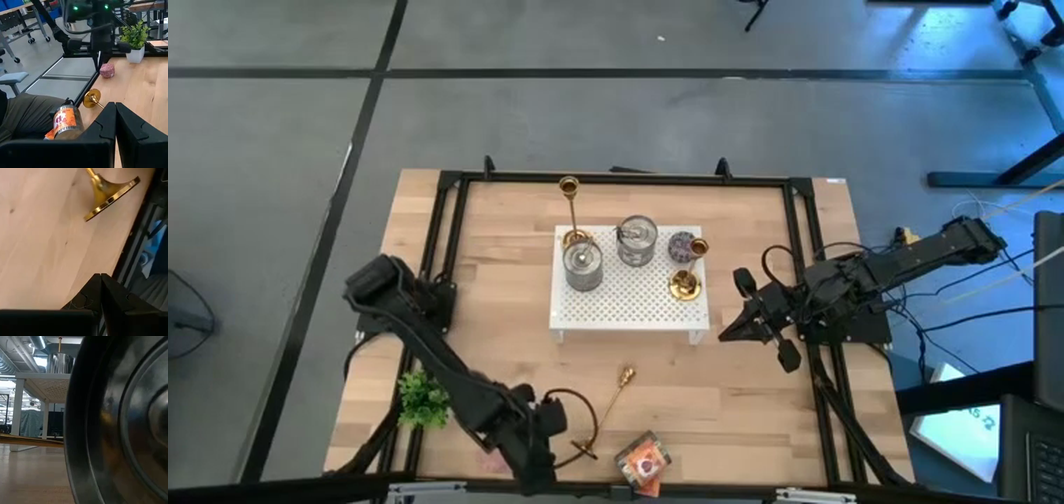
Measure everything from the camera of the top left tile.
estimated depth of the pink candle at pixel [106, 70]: 60.0 cm
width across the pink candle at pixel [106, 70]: 6.0 cm
